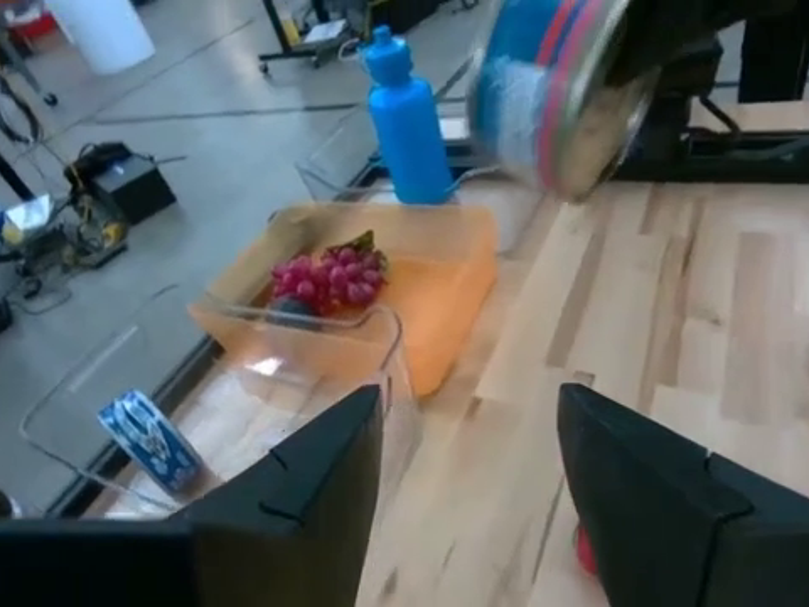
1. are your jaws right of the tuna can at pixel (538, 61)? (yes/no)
No
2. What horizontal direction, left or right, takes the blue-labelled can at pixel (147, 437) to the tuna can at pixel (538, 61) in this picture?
right
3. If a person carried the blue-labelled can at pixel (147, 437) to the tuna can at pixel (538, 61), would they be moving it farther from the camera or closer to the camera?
closer
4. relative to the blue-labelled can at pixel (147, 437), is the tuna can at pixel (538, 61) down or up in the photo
up
